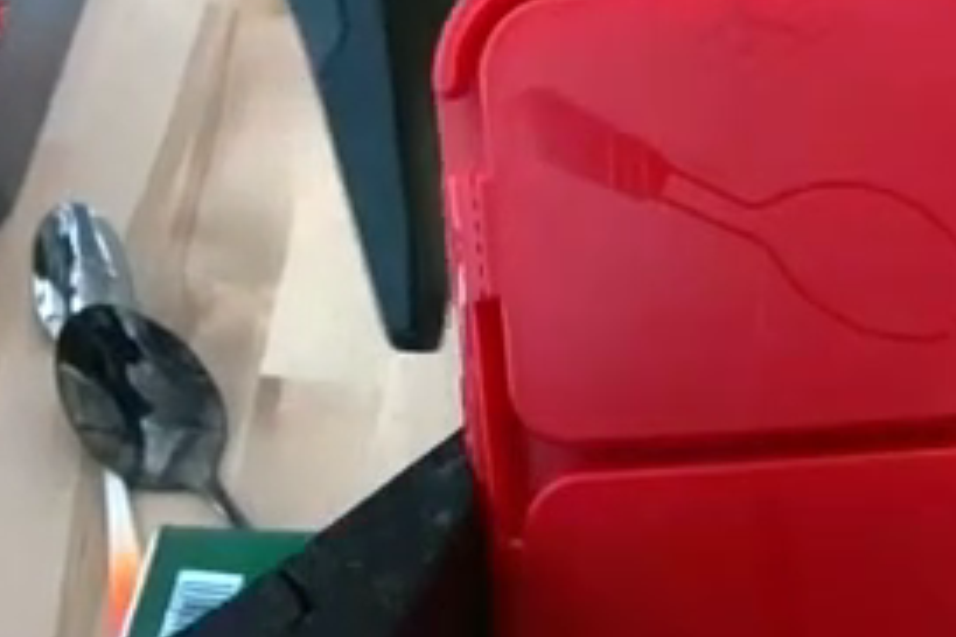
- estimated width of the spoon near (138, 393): 4.3 centimeters
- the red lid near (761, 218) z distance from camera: 8.3 centimeters
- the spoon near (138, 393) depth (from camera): 36.9 centimeters
